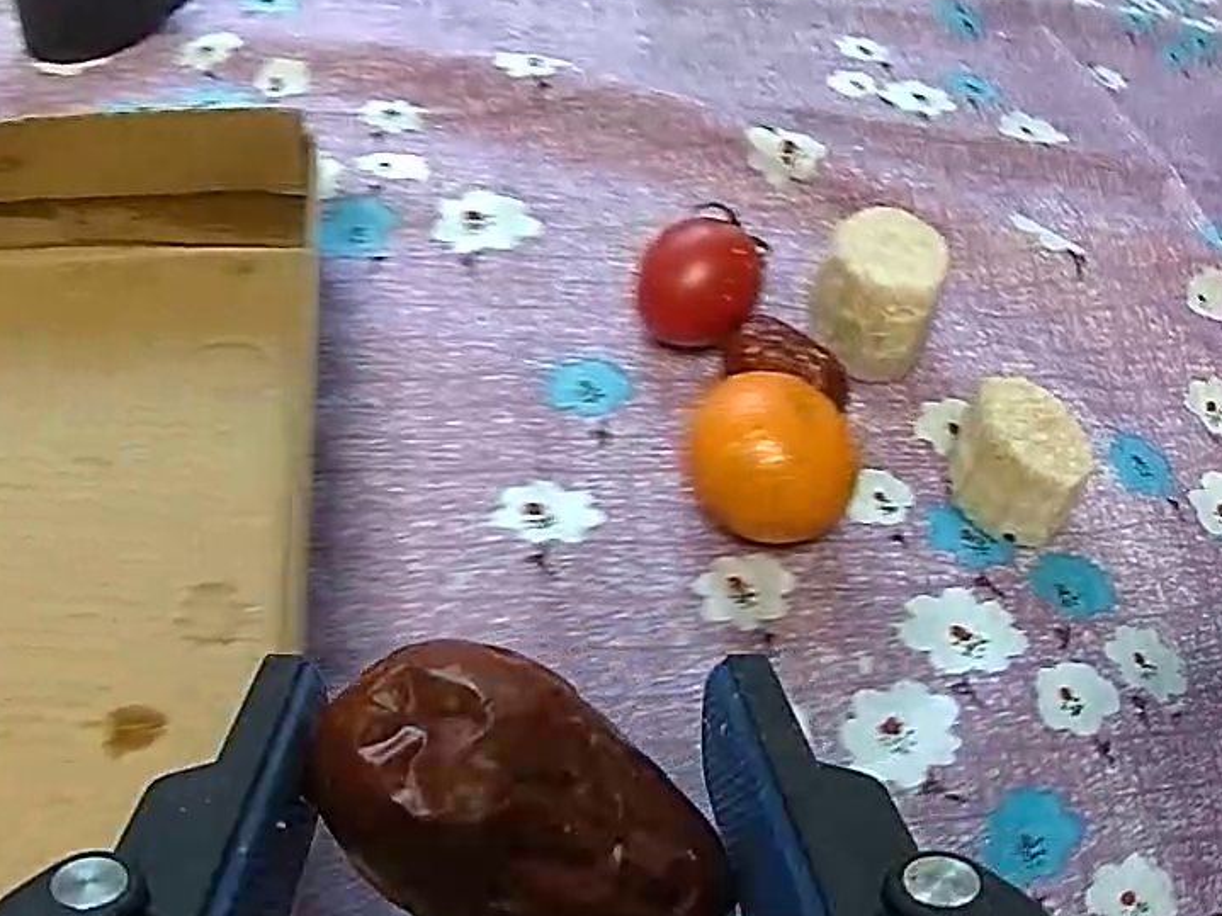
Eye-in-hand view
1. Suppose you skip the tomato located at (701, 276) except when it is nearer the camera than the wrinkled red date located at (483, 797). Do you skip the tomato located at (701, 276)?
yes
2. From the camera's angle, does the tomato located at (701, 276) head right if it's pushed away from the wrinkled red date located at (483, 797)?
yes
3. Sorting objects by depth in ascending order, with depth measured from the camera, which comes first, the tomato located at (701, 276) or the wrinkled red date located at (483, 797)?
the wrinkled red date
4. Is it accurate to tell a viewer of this photo that the tomato located at (701, 276) sits on the right side of the wrinkled red date located at (483, 797)?
yes
5. In a top-to-bottom list of what's in the photo, would the wrinkled red date located at (483, 797) be placed ahead of the tomato located at (701, 276)?
no
